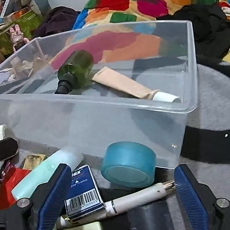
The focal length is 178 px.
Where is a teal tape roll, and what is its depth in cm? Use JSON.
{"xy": [129, 162], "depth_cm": 11.3}
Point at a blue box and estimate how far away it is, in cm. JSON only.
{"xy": [83, 195], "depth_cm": 12.1}
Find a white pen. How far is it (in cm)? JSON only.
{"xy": [139, 198], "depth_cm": 11.9}
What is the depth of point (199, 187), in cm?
8.4
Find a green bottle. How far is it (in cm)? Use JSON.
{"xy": [76, 68], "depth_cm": 22.1}
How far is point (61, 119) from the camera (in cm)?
13.0
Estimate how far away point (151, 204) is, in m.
0.09
